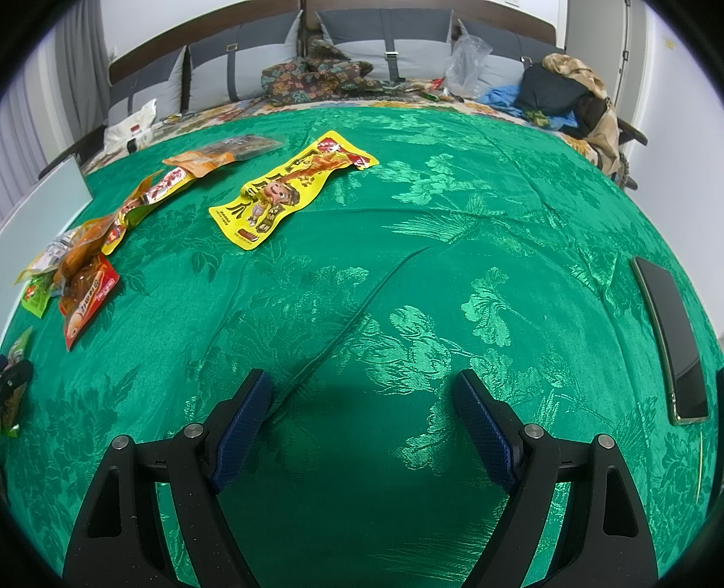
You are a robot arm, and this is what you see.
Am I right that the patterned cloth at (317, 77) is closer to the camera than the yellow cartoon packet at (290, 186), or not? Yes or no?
No.
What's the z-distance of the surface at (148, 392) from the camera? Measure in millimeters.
Roughly 116 millimeters from the viewpoint.
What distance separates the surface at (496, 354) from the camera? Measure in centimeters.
About 12.8 centimeters.
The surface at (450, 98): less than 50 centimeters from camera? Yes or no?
No.
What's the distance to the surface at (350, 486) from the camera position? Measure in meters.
Its depth is about 0.095 meters.
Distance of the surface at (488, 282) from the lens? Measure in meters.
0.157 meters.
